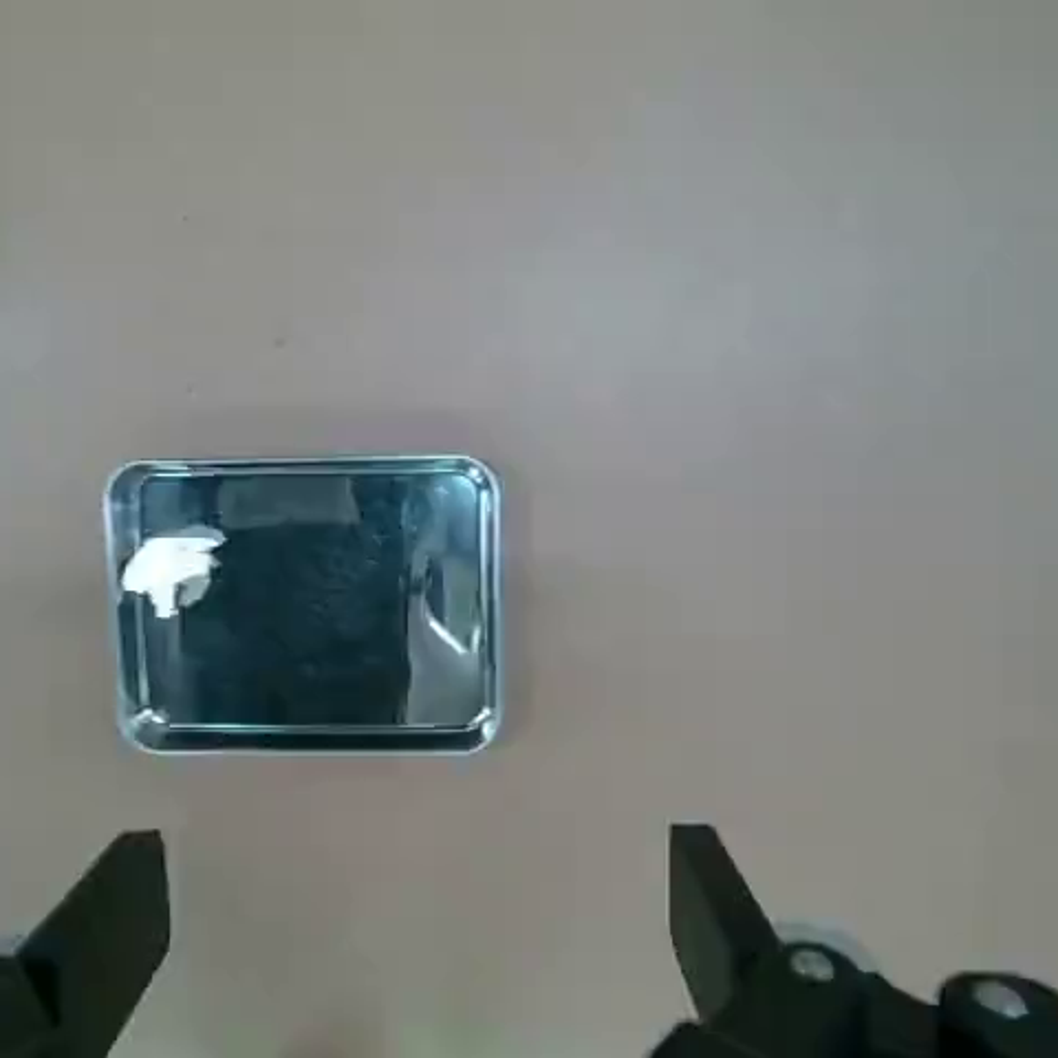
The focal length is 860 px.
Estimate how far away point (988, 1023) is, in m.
0.085
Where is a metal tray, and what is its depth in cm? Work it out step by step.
Location: (305, 605)
Edge pixels: (114, 606), (499, 603)
Span in pixels = sqrt((499 - 114)^2 + (606 - 603)^2) = 385 px
True span ≈ 26.9 cm
Distance = focal length * true span / span in pixels = 860 * 26.9 / 385 = 60.1 cm
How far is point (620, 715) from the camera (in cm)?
59.3
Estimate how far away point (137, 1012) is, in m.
0.637
